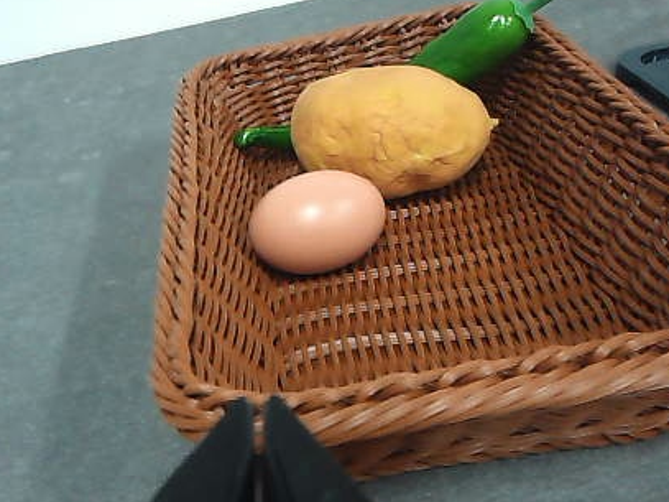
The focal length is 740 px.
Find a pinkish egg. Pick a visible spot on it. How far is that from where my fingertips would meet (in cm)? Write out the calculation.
Where the fingertips would meet: at (264, 418), depth ≈ 12.3 cm
Pinkish egg: at (318, 219), depth ≈ 30.8 cm
Ahead = object depth − fingertip depth = 30.8 − 12.3 = 18.5 cm
Right of the fingertips ≈ 2.3 cm
Down from the fingertips ≈ -3.8 cm
Total distance = √(ahead² + right² + down²) = √(18.5² + 2.3² + (-3.8)²) = 19.0 cm
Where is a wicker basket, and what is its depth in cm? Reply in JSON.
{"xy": [640, 371], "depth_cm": 18.9}
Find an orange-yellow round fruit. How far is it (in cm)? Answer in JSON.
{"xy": [390, 130], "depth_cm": 33.1}
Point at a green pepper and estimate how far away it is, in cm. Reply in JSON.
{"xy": [472, 37], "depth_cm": 37.9}
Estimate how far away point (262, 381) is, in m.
0.268
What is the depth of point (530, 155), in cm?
36.0
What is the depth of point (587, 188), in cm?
31.0
